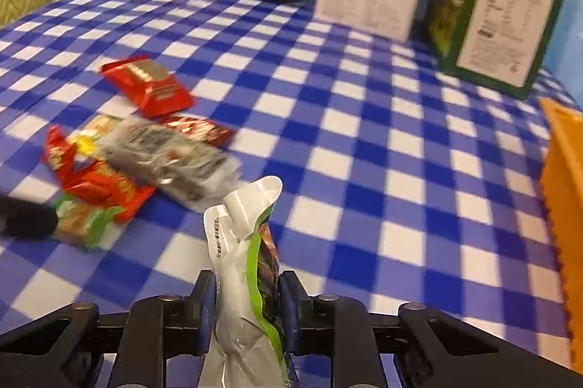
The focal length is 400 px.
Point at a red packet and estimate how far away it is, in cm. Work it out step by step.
Location: (146, 83)
Endpoints: (131, 101), (164, 68)
Span in pixels = sqrt((164 - 131)^2 + (101 - 68)^2) = 47 px
Real span ≈ 3.5 cm
Distance from the camera = focal length * real span / span in pixels = 400 * 3.5 / 47 = 29.8 cm
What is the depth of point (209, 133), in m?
0.257
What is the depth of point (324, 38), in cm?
44.2
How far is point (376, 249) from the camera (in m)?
0.216
